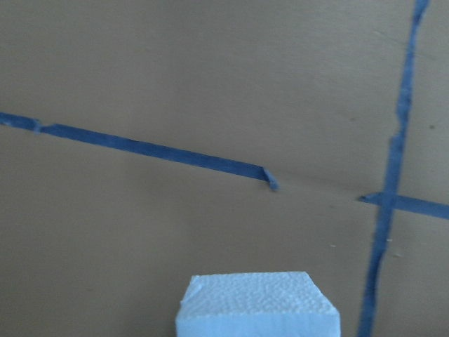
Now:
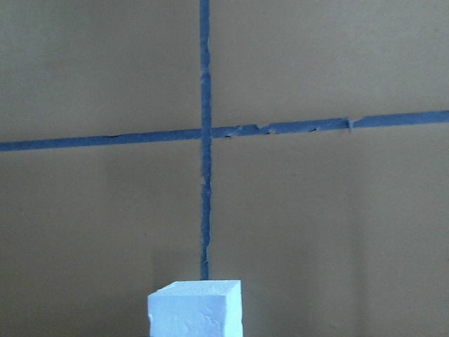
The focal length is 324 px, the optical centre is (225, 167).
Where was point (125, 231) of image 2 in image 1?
out of view
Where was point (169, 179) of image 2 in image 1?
out of view
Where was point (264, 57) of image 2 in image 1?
out of view
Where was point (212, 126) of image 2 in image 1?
out of view
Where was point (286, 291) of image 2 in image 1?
out of view
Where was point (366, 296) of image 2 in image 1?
[6, 305]
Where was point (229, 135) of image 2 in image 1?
out of view
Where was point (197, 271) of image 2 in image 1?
out of view
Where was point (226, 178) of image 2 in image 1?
out of view
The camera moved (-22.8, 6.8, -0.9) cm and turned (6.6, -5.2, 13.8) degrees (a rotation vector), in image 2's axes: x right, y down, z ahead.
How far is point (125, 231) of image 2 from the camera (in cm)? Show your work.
Match in image 1: out of view, so can't triangulate
Depth ≈ 30.8 cm
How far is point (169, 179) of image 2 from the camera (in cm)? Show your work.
Match in image 1: out of view, so can't triangulate
Depth ≈ 30.6 cm
